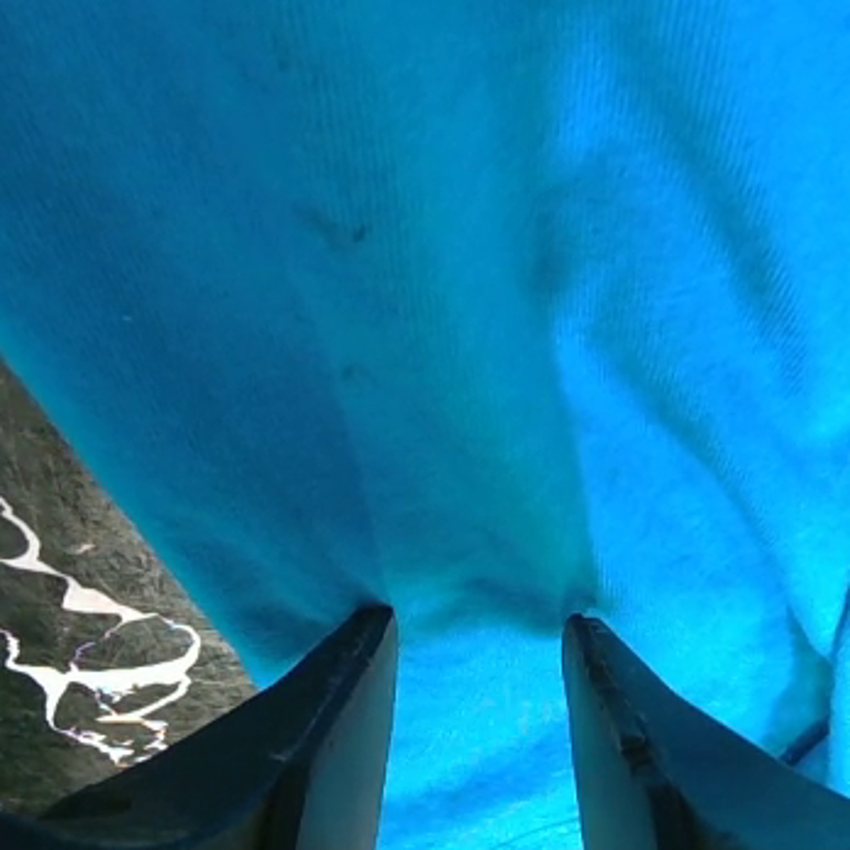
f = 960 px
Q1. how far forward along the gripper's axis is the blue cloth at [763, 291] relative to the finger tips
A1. 0.008 m

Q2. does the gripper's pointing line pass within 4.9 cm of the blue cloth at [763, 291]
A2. no

